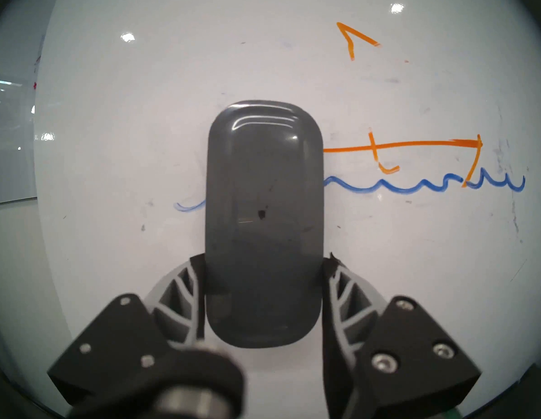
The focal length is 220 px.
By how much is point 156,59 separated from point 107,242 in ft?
0.438

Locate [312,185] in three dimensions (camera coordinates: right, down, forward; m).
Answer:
(0.022, -0.013, 0.114)

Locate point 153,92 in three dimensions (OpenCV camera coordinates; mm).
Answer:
(-77, -77, 132)

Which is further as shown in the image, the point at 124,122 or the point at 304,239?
the point at 124,122

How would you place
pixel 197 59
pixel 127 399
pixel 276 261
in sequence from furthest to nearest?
pixel 197 59 > pixel 276 261 > pixel 127 399

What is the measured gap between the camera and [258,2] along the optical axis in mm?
120

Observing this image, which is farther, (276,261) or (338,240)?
(338,240)

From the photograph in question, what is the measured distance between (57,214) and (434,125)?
0.918 feet

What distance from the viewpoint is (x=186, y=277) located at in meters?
0.096

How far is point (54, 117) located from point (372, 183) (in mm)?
242

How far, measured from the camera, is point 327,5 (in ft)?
0.388

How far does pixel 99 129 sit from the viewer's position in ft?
0.452

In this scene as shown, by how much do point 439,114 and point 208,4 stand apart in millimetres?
167

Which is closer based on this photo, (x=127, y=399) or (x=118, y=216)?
(x=127, y=399)

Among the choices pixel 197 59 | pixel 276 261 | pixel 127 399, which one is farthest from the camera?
pixel 197 59

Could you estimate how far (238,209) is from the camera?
109 mm

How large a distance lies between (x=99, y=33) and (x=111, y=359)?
0.211 m

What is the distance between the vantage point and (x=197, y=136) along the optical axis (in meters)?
0.135

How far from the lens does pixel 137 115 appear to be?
0.135 metres

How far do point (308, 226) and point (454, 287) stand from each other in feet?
0.407

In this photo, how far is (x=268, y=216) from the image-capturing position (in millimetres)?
110

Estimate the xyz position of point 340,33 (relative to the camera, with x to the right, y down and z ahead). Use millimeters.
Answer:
(44, -109, 121)

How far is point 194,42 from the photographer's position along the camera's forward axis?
12.6 cm
